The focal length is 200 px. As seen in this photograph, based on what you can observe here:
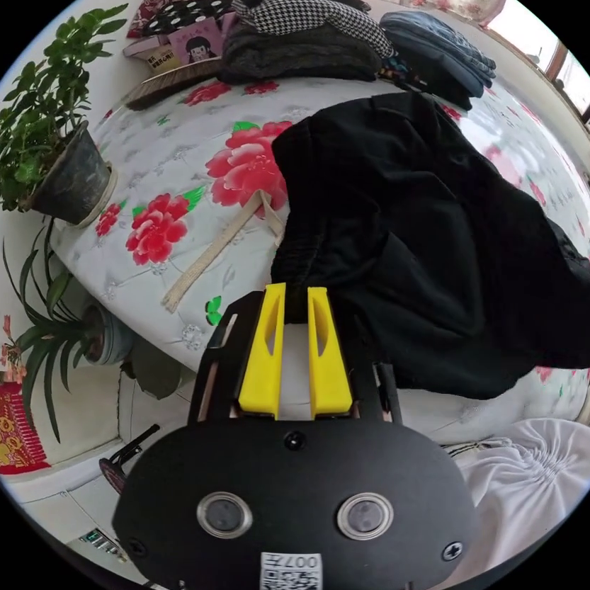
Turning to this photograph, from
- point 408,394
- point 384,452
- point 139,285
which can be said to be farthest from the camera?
point 139,285

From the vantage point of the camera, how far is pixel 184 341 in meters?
0.23

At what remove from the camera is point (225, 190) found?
0.862 feet

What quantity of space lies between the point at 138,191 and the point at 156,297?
235 millimetres

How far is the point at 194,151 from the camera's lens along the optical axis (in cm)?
28.3

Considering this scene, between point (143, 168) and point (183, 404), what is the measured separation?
1251 millimetres

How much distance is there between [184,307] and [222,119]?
1.225 ft

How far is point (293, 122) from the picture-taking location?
0.28m

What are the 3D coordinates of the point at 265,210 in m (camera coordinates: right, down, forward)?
(-0.040, -0.112, 0.249)

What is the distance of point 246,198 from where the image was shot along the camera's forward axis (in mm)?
257

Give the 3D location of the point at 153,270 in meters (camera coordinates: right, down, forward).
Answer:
(-0.208, -0.034, 0.249)

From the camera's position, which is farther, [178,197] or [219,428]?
[178,197]

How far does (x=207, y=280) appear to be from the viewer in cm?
24.0

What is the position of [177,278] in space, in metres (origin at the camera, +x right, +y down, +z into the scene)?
(-0.159, -0.022, 0.242)

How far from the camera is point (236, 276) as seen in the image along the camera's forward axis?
0.24 meters

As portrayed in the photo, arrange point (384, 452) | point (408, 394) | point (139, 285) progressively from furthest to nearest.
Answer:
point (139, 285) > point (408, 394) > point (384, 452)

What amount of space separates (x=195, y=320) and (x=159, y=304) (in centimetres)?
6.6

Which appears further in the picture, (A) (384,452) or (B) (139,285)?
(B) (139,285)

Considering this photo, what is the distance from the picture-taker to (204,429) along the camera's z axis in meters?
0.05

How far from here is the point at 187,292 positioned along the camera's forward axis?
0.24 m

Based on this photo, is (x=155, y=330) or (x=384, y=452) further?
(x=155, y=330)

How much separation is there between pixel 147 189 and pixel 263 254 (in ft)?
0.93

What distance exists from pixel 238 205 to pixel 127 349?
831mm
